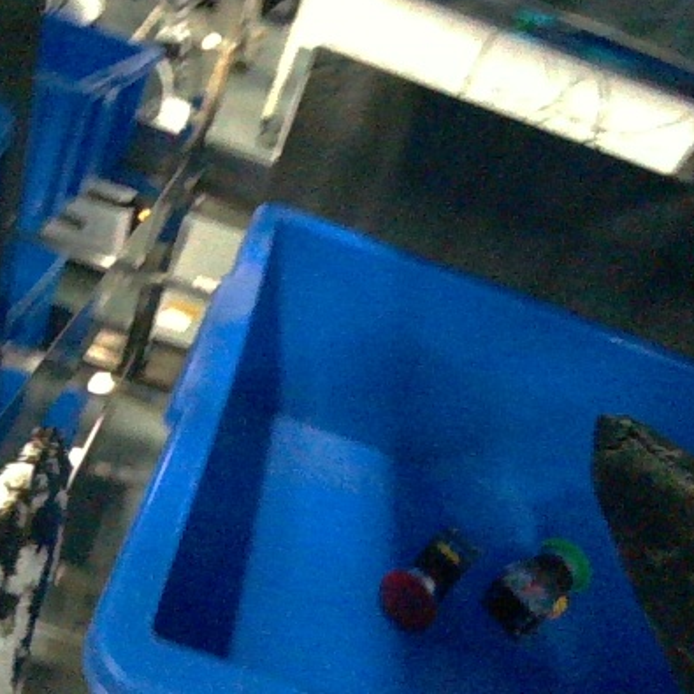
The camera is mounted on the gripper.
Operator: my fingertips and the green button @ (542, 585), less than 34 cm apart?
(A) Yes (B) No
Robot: (B)
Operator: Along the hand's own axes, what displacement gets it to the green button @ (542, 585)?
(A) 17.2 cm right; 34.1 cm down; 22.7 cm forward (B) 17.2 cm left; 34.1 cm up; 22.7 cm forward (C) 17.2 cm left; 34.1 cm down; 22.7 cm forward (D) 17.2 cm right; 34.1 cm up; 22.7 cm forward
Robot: (A)
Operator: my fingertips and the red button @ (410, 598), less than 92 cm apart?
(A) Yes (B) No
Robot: (A)
